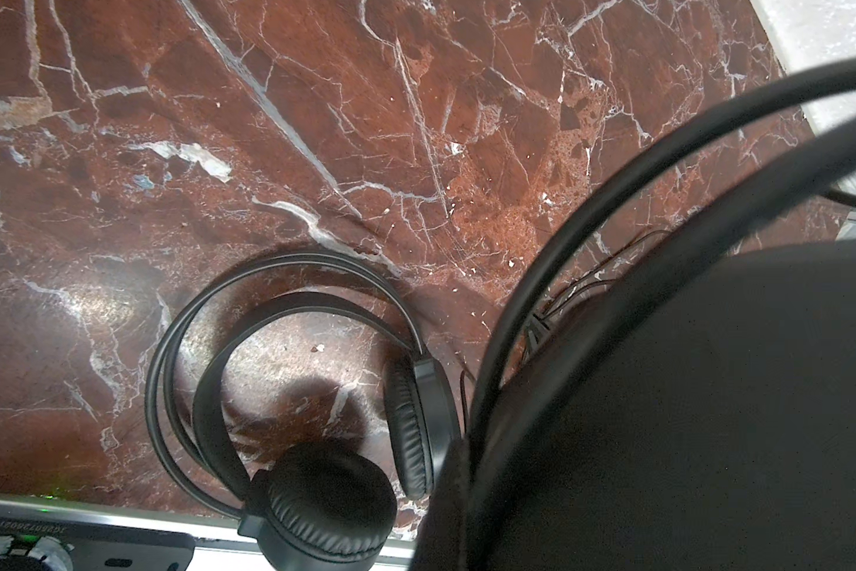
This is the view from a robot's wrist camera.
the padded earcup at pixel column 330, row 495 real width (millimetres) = 97
